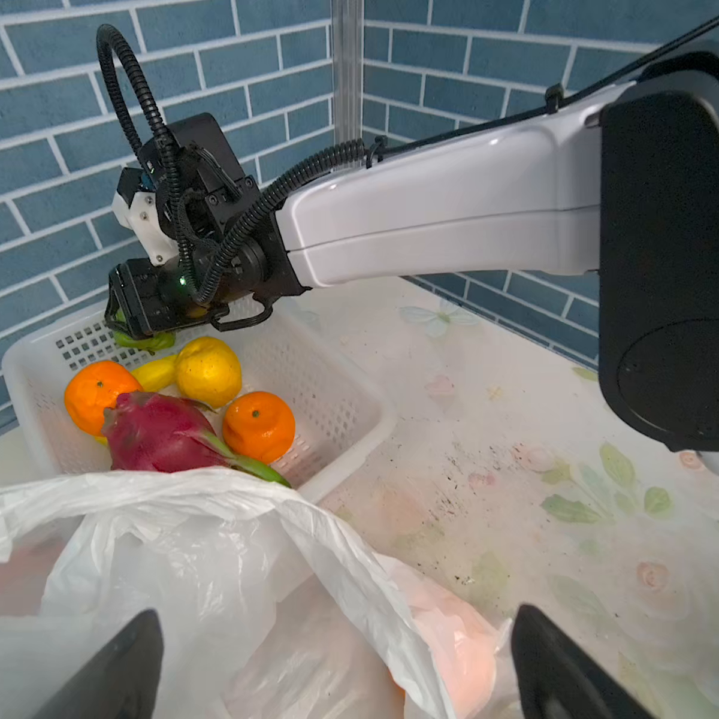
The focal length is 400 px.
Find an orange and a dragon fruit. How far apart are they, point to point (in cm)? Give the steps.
Orange: at (259, 428), depth ≈ 41.1 cm
Dragon fruit: at (159, 432), depth ≈ 36.4 cm
Gap across the image ≈ 8.2 cm
Depth gap = 41.1 - 36.4 = 4.7 cm
Straight-line distance = √(gap across the image² + depth gap²) = √(8.2² + 4.7²) = 9.5 cm
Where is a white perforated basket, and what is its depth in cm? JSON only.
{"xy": [346, 417], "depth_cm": 40.6}
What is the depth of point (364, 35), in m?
0.584
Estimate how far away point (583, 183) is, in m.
0.129
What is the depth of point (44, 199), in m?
0.437
